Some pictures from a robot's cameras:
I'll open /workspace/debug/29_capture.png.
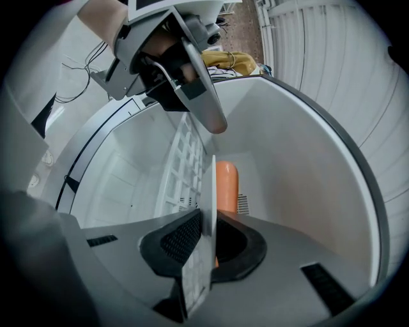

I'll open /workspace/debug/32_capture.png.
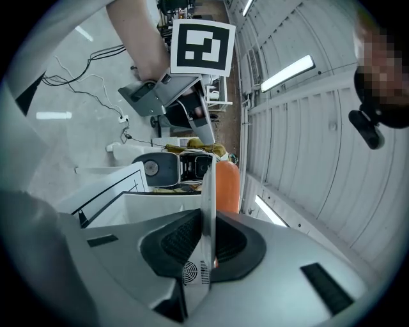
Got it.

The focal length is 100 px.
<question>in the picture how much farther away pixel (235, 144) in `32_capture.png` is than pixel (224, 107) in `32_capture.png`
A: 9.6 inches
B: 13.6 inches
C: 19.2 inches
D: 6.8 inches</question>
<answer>C: 19.2 inches</answer>
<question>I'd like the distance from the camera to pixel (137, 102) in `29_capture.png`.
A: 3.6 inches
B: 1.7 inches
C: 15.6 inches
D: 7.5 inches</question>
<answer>C: 15.6 inches</answer>
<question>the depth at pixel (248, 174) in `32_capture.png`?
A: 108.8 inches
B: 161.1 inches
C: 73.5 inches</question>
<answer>A: 108.8 inches</answer>
